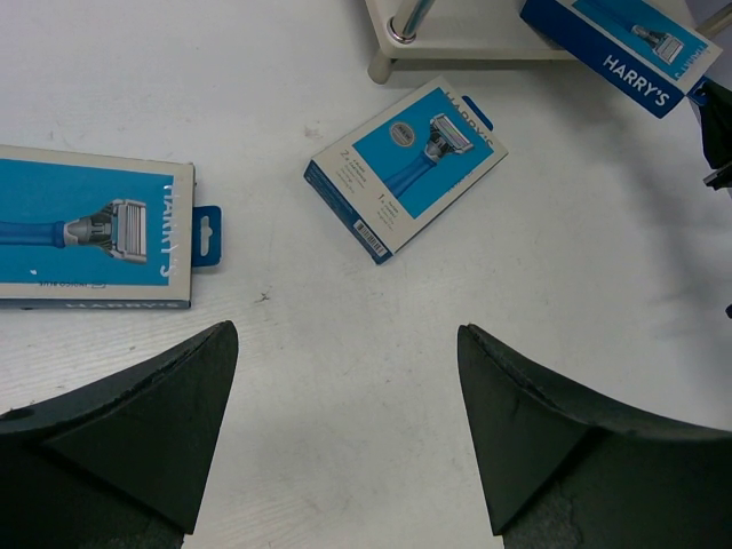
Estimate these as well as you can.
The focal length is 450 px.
<question>Depth to the spot at pixel [654, 331], please. Report lengths in inches.</question>
<answer>21</answer>
<question>Compare the depth of the spot at pixel [225, 215] and the spot at pixel [40, 528]. Which is farther?</question>
<answer>spot at pixel [225, 215]</answer>
<question>Distance of the spot at pixel [325, 321] from camera < 24 inches? True or false?</question>
<answer>true</answer>
